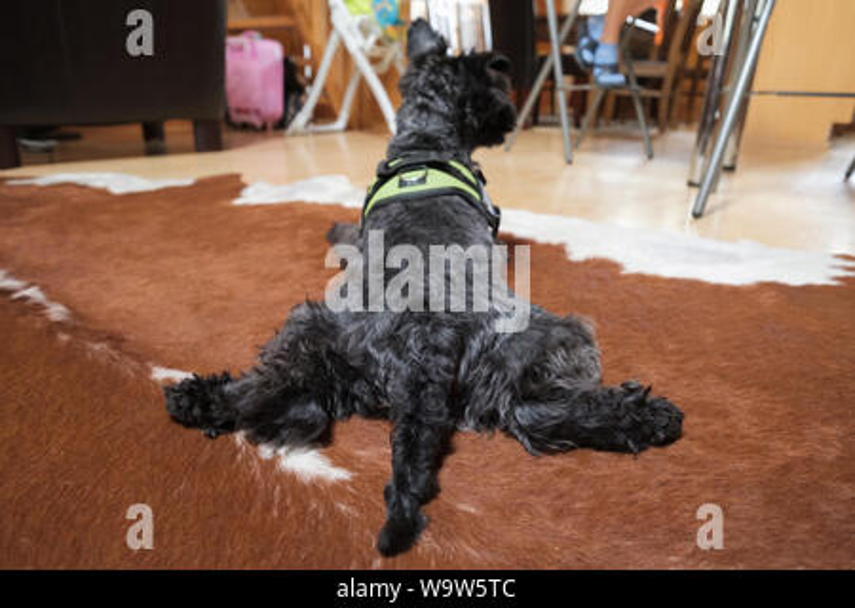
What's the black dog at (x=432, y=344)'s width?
Approx. 40.2 cm.

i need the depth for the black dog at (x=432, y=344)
Approx. 65.4 cm.

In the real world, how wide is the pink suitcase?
Approx. 25.1 cm.

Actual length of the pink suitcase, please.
Approx. 40.9 cm.

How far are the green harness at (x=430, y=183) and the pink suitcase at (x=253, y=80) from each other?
Approx. 235.7 cm.

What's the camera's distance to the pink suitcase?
Approx. 297.6 cm.

